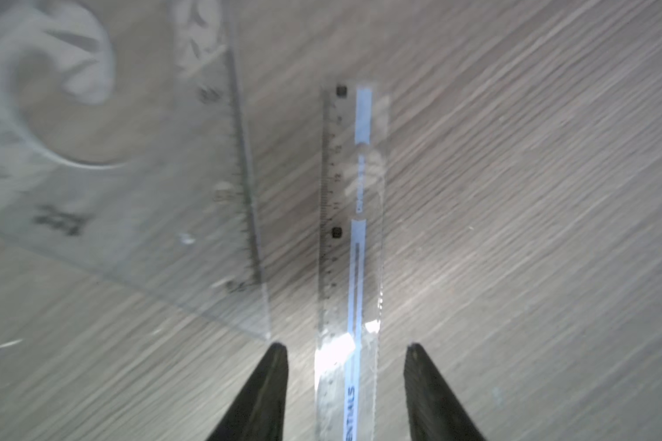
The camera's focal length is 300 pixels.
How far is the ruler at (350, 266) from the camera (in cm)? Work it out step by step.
True span ≈ 2.5 cm
Edges: (318, 265), (382, 267)
Span in pixels = √((382 − 318)² + (267 − 265)²) = 64 px
Distance = focal length × true span / span in pixels = 300 × 2.5 / 64 = 11.7 cm
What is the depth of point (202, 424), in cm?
11.9
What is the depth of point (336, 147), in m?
0.110
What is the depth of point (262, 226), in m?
0.111
